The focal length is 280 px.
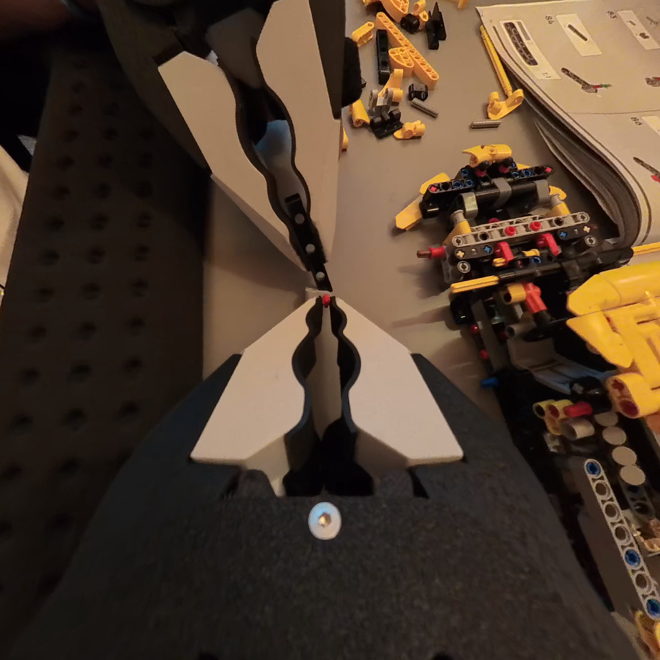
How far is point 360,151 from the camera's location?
20.7 centimetres

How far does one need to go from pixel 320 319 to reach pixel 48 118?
222 mm

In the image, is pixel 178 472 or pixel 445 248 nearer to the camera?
pixel 178 472

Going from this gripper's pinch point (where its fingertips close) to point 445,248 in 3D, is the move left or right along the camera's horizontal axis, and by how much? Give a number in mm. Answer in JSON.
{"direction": "right", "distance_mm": 70}

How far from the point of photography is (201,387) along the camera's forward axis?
82 millimetres

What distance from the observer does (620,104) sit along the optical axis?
0.220 meters

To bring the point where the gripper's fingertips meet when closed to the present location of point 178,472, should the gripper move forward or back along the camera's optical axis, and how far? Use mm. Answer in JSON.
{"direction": "back", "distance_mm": 91}

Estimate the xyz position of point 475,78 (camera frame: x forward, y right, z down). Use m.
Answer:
(0.234, 0.123, -0.212)

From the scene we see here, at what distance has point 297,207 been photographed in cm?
14.3

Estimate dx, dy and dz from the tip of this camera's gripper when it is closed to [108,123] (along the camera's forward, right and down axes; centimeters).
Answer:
(2.4, -14.0, -11.6)

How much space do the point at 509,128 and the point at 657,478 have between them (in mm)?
245

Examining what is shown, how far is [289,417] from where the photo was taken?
0.240ft

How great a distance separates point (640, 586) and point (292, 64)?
0.806 ft

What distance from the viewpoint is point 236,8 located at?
0.113 meters

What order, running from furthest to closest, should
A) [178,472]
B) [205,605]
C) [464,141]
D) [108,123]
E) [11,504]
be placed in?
[464,141] > [108,123] > [11,504] > [178,472] > [205,605]

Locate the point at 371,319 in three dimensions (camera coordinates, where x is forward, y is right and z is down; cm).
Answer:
(17.1, 2.6, -0.6)

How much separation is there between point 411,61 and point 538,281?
0.689 feet

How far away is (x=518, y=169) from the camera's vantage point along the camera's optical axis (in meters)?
0.178

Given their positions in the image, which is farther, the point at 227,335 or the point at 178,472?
the point at 227,335

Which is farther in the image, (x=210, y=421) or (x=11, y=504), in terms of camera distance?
(x=11, y=504)

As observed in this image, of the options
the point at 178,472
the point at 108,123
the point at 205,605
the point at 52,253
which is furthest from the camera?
the point at 108,123

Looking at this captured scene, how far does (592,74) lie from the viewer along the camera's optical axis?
0.763 feet

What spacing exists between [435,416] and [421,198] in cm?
16.7

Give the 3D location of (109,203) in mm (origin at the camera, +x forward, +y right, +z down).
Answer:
(161, -128, -74)

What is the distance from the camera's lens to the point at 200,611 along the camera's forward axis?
1.57 inches

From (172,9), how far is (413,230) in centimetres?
15.5

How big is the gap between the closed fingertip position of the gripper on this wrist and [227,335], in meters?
0.064
